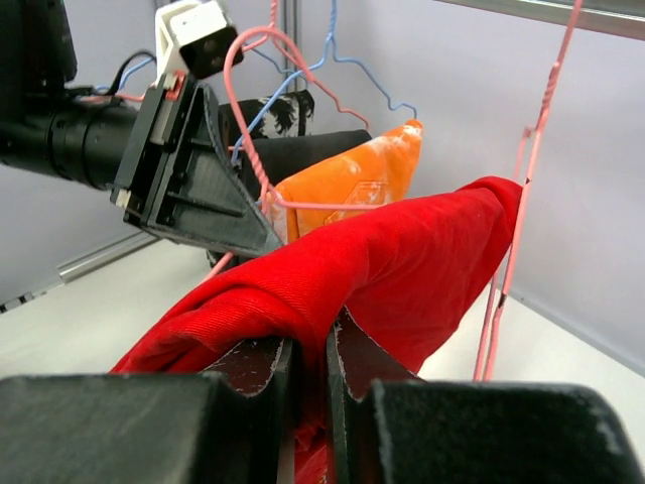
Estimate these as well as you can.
- lens-to-surface at <223, 124> distance (m): 0.28
- the surface at <484, 17> depth estimate (m): 0.57
- the surface at <433, 106> depth value (m): 0.69
- distant one of the surface at <34, 164>, the surface at <445, 252>: surface at <34, 164>
- the surface at <528, 264> depth (m): 0.69
- the surface at <85, 307> depth (from camera) (m): 0.65
